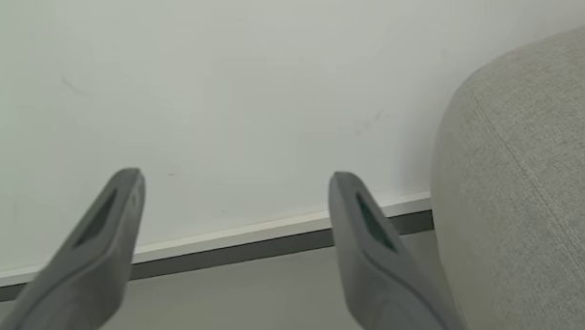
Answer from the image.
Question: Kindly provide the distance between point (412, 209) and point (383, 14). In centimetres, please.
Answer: Around 29.8 cm

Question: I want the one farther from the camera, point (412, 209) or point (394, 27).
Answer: Point (412, 209)

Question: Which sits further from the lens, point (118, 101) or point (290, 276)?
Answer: Point (290, 276)

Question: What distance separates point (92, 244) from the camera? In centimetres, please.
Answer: Around 8.2 cm

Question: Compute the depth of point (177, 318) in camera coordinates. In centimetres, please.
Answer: Around 72.5 cm

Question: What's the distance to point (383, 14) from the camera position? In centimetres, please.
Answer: Around 54.9 cm

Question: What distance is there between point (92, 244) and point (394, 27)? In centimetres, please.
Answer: Around 52.9 cm

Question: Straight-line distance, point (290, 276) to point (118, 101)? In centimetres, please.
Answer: Around 37.0 cm

